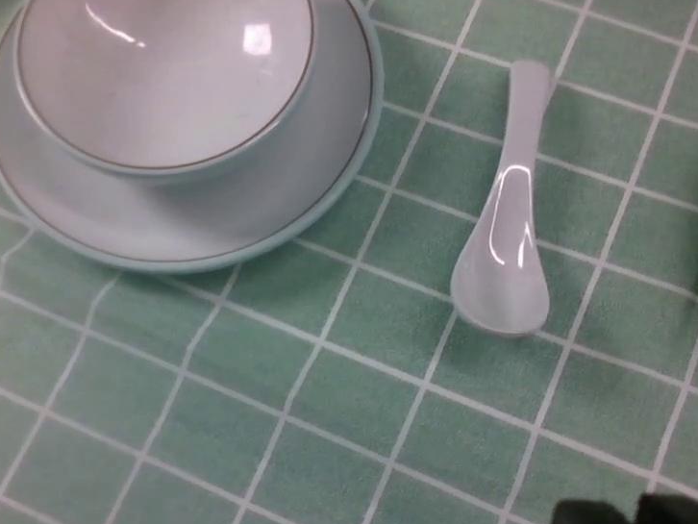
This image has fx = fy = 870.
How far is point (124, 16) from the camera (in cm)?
37.1
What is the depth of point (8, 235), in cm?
40.0
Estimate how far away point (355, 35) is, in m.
0.399
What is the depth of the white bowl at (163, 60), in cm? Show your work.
True size ≈ 12.3 cm
Edge pixels: (17, 76), (307, 76)
Apparent size = 307 − 17 = 290 px
Distance = focal length × true size / apparent size = 870 × 12.3 / 290 = 36.9 cm
